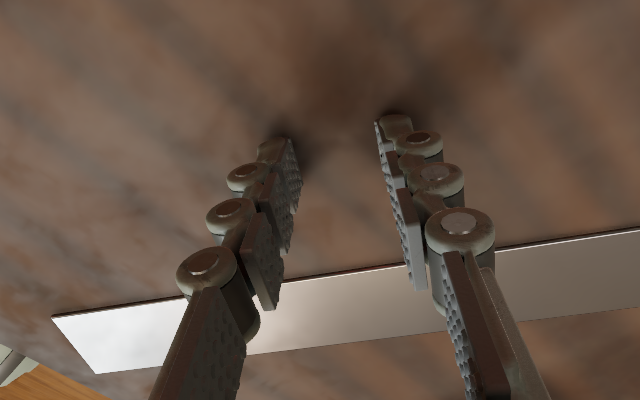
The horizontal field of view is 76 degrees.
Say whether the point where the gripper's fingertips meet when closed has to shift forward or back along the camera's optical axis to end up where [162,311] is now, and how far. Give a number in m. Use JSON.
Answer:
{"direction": "forward", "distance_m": 0.065}

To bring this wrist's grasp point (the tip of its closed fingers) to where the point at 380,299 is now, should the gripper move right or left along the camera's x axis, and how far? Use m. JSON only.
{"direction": "right", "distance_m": 0.024}

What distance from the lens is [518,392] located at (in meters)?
0.062

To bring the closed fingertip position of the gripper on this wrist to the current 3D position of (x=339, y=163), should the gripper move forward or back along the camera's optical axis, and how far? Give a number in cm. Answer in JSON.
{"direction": "forward", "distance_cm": 1.9}

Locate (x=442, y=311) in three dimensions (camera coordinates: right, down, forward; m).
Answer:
(0.030, 0.027, 0.099)

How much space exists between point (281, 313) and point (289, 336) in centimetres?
1.8

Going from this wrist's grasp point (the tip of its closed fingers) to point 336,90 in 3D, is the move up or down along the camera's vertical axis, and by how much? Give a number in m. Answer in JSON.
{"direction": "up", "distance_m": 0.032}

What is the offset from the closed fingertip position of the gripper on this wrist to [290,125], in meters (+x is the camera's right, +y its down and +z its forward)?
(-0.018, -0.020, 0.012)

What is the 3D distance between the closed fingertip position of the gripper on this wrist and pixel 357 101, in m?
0.030

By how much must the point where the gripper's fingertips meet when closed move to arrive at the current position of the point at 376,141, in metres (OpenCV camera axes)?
(0.016, -0.014, 0.014)

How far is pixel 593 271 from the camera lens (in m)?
0.189

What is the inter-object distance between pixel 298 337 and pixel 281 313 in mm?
20

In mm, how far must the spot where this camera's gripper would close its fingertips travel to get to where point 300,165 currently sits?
26

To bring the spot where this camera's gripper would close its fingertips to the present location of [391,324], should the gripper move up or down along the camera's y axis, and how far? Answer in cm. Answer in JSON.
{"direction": "down", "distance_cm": 7.3}

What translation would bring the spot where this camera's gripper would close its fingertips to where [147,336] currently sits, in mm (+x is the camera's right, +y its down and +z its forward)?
(-101, 84, 76)

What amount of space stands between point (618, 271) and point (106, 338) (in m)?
0.262

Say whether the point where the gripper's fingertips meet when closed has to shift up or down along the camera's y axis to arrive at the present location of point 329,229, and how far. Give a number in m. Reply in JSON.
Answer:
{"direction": "down", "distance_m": 0.022}

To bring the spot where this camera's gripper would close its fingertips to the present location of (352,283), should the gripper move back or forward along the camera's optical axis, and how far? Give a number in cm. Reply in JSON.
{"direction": "forward", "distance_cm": 5.0}

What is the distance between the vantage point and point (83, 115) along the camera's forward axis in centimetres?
16.2

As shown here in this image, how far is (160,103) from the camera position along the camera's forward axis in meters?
0.158
